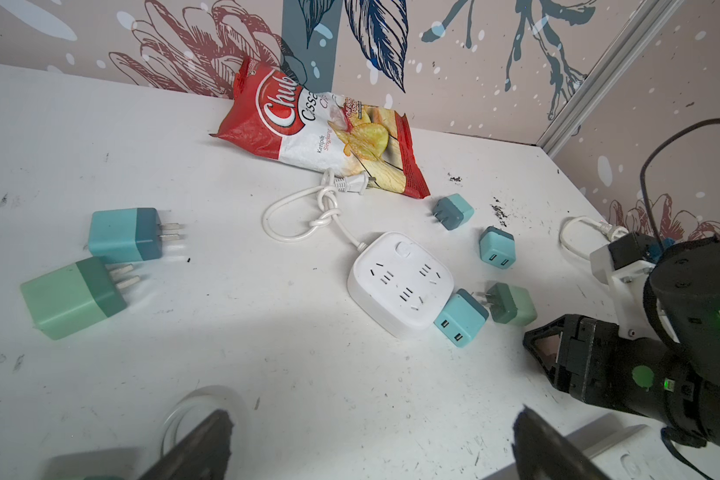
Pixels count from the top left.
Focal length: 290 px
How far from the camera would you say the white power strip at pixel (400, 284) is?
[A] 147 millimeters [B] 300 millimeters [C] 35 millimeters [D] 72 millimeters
B
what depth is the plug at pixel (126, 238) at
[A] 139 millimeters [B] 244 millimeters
B
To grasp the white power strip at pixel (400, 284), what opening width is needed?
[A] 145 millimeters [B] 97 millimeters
B
